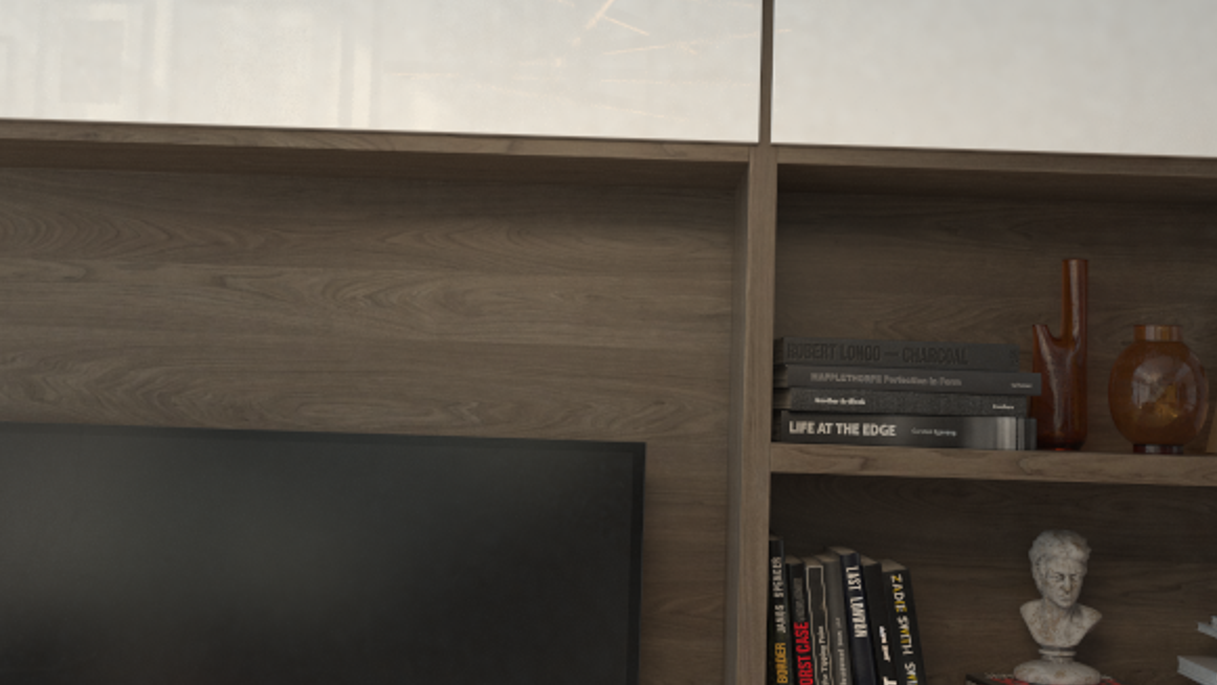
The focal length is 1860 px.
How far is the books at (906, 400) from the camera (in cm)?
253.4
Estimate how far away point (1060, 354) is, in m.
2.541
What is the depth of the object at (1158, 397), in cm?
249.1
